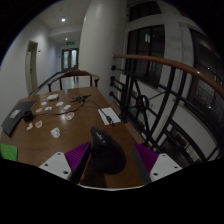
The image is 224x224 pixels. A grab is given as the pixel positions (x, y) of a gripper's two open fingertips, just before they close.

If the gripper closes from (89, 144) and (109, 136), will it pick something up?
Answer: Yes

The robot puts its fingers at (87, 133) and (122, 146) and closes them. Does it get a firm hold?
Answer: No

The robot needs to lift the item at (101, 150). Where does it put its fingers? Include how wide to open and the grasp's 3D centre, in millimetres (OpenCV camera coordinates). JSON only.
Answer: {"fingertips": [[91, 160], [109, 134]], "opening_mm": 82, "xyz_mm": [-23, 75, 178]}

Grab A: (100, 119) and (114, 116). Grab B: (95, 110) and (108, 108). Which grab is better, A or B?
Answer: A

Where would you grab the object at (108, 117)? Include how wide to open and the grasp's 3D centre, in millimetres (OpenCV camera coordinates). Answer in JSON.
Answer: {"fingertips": [[103, 120], [113, 118]], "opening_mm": 40, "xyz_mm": [-14, 27, 314]}

